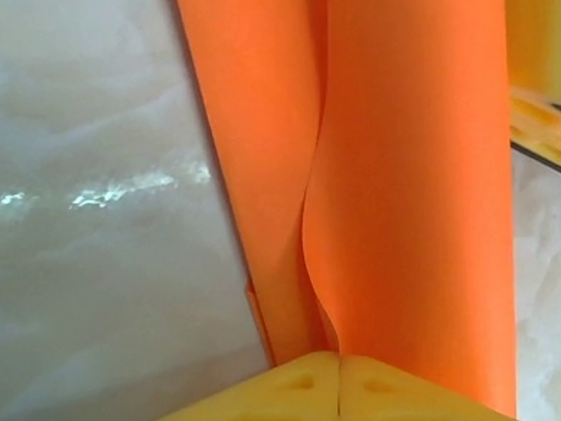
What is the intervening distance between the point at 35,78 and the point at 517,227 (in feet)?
0.38

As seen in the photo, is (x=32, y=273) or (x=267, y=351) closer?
(x=32, y=273)

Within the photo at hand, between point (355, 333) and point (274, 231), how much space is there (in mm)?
22

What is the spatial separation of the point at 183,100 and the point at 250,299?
0.110ft

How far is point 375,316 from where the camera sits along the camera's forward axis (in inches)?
3.66

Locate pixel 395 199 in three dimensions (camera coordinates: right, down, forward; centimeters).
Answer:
(1.8, -0.2, 8.5)

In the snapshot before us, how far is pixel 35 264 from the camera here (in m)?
0.08

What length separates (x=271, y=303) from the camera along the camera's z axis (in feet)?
0.31

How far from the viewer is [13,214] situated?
74 mm

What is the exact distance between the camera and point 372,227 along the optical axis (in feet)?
0.29

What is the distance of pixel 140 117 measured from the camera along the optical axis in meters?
0.08

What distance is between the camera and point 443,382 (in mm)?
90

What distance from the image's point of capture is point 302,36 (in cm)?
9.1

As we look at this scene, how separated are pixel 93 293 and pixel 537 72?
69mm

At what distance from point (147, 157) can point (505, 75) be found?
0.05 metres

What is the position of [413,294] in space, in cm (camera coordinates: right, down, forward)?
(2.1, 1.3, 8.8)

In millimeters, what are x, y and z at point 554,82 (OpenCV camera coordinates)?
(38, -18, 74)

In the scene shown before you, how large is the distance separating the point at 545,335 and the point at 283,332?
91 millimetres

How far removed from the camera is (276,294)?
0.310 ft
